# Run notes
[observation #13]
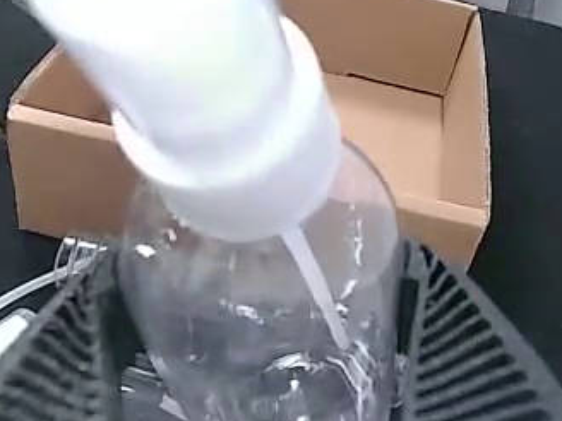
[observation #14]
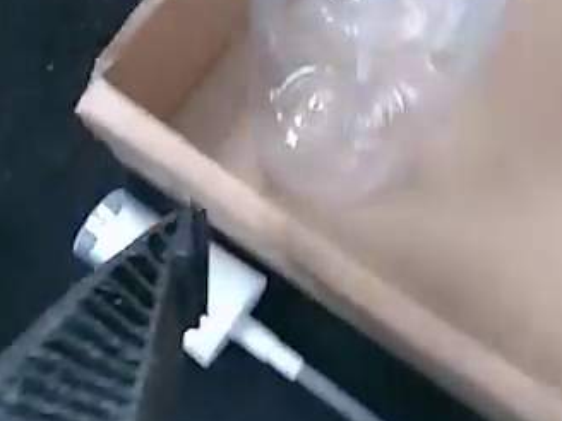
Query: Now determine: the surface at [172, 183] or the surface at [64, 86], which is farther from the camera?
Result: The surface at [64, 86]
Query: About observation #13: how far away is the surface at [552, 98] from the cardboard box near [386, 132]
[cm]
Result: 9.3 cm
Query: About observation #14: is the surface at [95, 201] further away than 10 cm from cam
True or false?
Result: True
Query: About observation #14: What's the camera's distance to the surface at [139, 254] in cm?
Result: 11.6 cm
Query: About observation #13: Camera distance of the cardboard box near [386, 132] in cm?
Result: 34.5 cm
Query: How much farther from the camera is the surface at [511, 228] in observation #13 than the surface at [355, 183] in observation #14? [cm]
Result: 12.4 cm
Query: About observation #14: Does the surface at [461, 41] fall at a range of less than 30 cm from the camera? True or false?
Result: True
